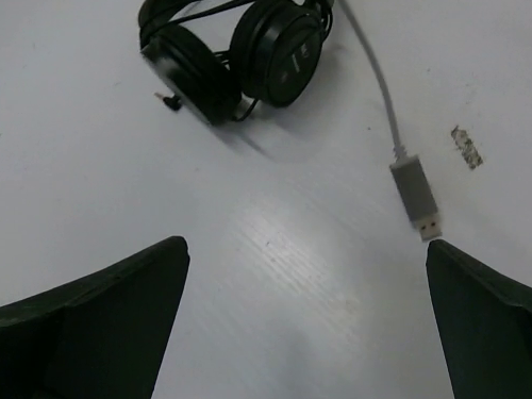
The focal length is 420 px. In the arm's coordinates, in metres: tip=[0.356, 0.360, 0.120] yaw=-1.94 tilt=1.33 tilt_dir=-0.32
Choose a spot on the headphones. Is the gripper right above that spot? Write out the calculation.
Headphones: pixel (267, 65)
Where the gripper would land: (346, 304)
Error right in the picture ≈ -0.036 m
Error up in the picture ≈ 0.130 m
Picture right, in the arm's axes = (cos(yaw), sin(yaw)) = (cos(-1.94), sin(-1.94)) = (-0.361, -0.933)
Picture up, in the arm's axes = (-sin(yaw), cos(yaw)) = (0.933, -0.361)
Move = error right · picture right + error up · picture up = -0.036 · (-0.361, -0.933) + 0.130 · (0.933, -0.361) = (0.134, -0.013) m
Target = tip + move = (0.356, 0.360) + (0.134, -0.013) = (0.490, 0.347) m
Length of the move = √(0.134² + (-0.013)²) = 0.135 m
Lined up (within 0.02 m)? 0.135 ≥ 0.02, so no
